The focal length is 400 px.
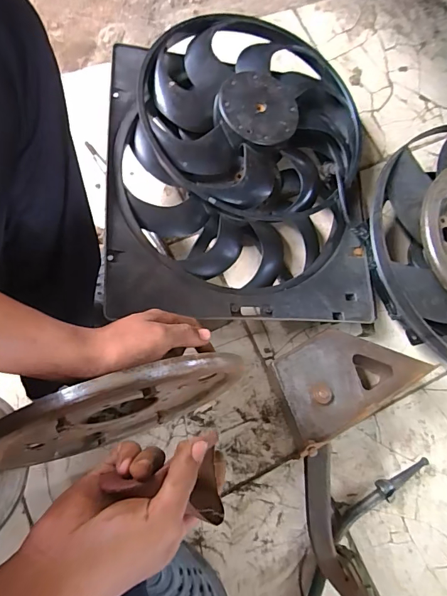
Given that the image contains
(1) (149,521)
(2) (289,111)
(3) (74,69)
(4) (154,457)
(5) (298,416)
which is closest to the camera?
(1) (149,521)

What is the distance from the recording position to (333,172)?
0.655m

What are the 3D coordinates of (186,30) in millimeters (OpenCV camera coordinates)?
(-62, -442, 662)

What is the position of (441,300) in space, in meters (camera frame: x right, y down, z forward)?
(0.323, 0.004, 0.595)

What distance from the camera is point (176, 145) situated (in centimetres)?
60.1

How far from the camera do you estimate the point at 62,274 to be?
0.438m

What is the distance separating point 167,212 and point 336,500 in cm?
50.7

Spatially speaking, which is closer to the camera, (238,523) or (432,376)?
(238,523)

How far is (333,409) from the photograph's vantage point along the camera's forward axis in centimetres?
57.0

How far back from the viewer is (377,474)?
61.5 centimetres

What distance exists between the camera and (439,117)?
2.533 ft

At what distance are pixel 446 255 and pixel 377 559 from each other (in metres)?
0.452

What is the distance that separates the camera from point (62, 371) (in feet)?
1.078

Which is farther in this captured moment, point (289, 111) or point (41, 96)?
point (289, 111)

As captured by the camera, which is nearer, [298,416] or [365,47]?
[298,416]

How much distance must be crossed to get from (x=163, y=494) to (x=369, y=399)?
39.0cm

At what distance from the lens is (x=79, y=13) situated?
0.788 meters

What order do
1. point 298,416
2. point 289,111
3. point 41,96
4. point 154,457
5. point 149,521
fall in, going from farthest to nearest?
point 289,111 > point 298,416 > point 41,96 > point 154,457 > point 149,521

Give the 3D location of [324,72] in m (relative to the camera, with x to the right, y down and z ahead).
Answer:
(0.177, -0.393, 0.698)

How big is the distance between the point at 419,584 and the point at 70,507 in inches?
22.15

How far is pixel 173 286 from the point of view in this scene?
0.580 metres

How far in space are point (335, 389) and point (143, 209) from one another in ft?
1.287

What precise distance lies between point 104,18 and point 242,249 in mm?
550
